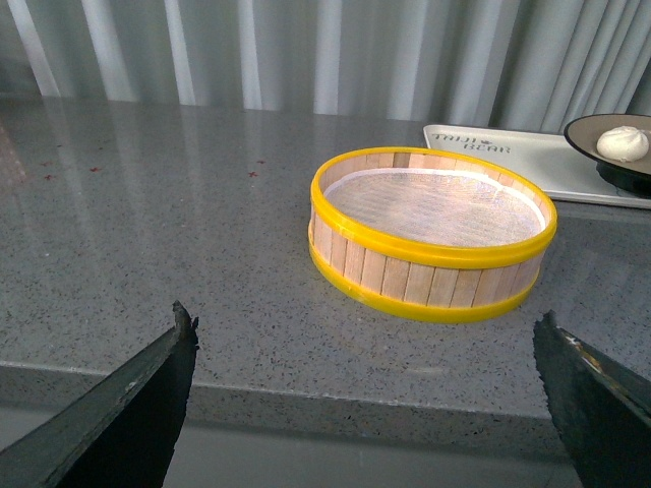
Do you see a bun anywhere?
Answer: Yes.
